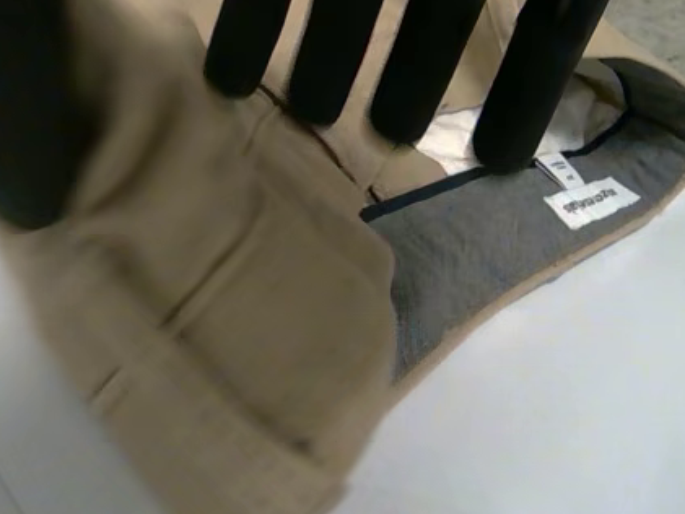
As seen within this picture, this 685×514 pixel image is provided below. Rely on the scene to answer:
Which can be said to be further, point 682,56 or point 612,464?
point 682,56

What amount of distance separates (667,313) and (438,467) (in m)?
0.17

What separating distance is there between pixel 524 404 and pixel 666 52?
0.38 m

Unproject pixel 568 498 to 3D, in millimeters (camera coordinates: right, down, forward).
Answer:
(83, 89, 252)

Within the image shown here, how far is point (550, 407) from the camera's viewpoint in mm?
271

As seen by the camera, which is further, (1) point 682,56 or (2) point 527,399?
(1) point 682,56

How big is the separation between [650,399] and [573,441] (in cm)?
5.7

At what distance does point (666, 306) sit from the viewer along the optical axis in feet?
1.12

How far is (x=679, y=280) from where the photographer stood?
0.36m

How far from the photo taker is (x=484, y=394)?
0.26 m

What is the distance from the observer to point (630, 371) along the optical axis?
0.998 ft

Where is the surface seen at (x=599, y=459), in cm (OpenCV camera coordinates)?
(10.0, 7.9, 26.9)

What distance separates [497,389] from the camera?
26.4 cm

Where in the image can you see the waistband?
(514,249)

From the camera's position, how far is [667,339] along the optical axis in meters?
0.33

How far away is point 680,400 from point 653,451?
0.04 metres

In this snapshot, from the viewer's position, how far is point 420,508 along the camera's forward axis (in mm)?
223
